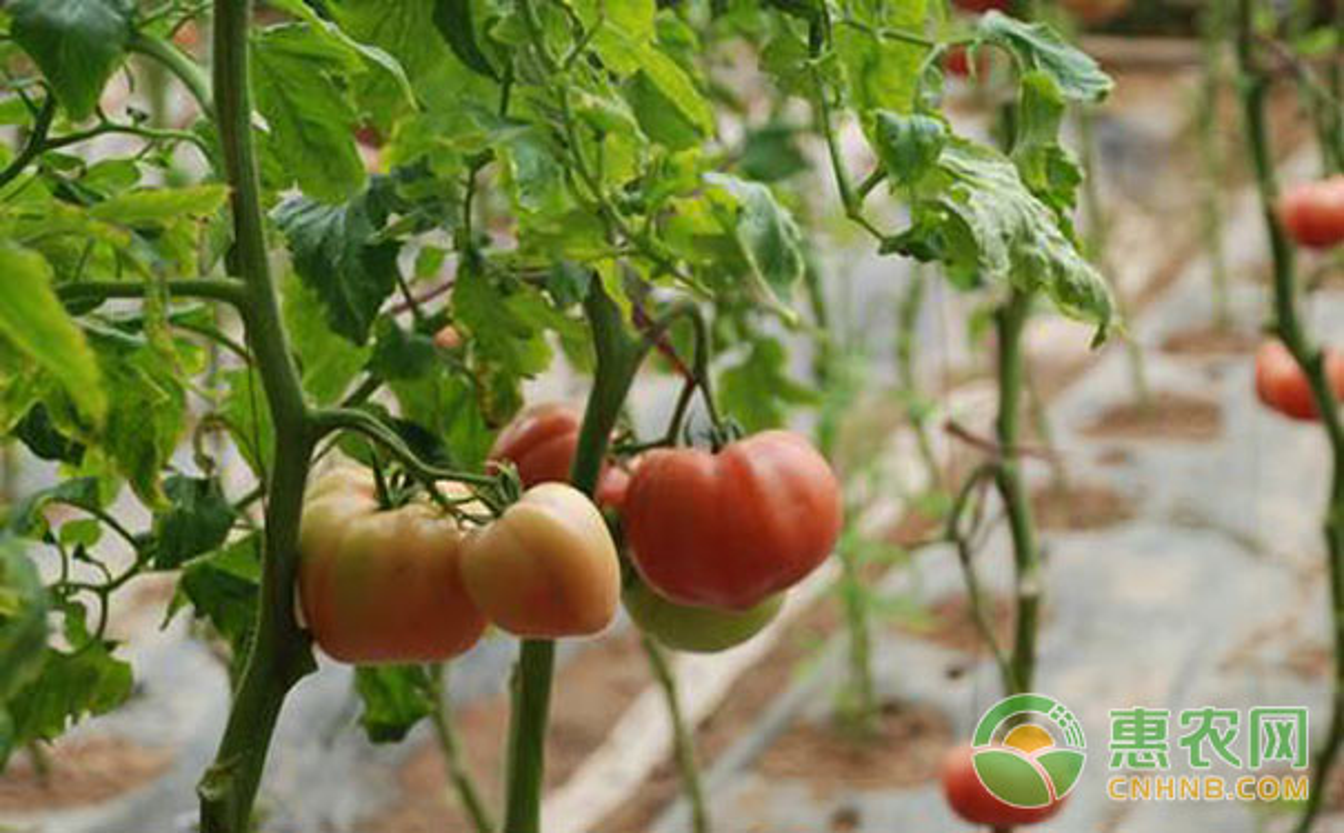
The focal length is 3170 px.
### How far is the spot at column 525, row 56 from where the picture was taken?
1.183 m

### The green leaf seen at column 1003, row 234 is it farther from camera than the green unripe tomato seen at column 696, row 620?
no

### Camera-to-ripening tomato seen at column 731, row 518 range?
1.287 m

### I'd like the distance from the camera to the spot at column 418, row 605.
1.180 m

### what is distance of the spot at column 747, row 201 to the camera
1.160 m

